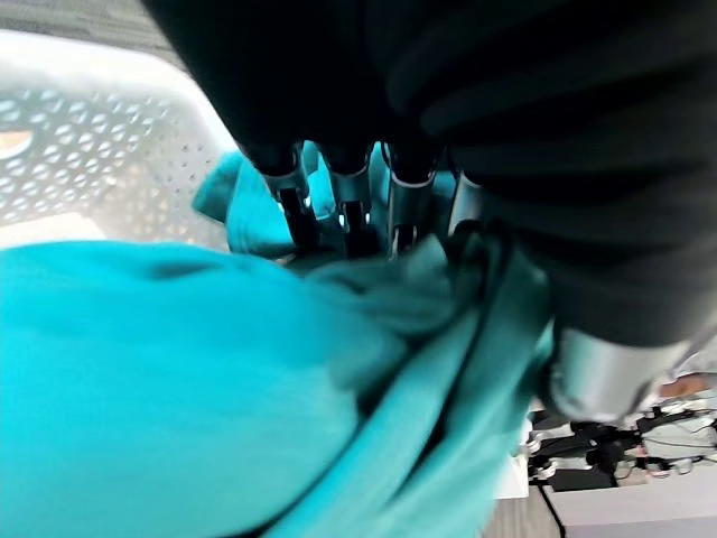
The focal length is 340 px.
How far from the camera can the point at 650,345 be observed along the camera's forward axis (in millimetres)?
73

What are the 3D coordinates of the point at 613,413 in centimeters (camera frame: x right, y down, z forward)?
(6.4, 3.5, 8.9)

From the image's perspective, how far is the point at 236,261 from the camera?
10.5 centimetres

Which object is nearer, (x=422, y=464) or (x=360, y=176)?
(x=422, y=464)

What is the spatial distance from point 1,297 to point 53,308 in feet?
0.035

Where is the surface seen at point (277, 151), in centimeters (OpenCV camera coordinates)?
(-2.8, -3.9, 10.5)

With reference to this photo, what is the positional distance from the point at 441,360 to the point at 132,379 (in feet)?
0.242

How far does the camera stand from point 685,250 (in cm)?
5.9

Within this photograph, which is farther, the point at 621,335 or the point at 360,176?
the point at 360,176

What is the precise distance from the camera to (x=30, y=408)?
0.227 ft

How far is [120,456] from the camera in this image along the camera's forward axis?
6.8cm

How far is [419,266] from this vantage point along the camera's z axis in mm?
100

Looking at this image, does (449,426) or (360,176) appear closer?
(449,426)

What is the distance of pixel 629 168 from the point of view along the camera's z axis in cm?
5.3

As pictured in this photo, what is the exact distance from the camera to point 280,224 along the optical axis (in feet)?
0.582

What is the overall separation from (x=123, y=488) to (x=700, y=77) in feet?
0.387

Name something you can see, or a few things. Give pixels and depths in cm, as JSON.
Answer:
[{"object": "bunched teal cloth", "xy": [168, 371], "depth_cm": 8.0}]

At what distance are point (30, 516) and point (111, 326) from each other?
4.1cm
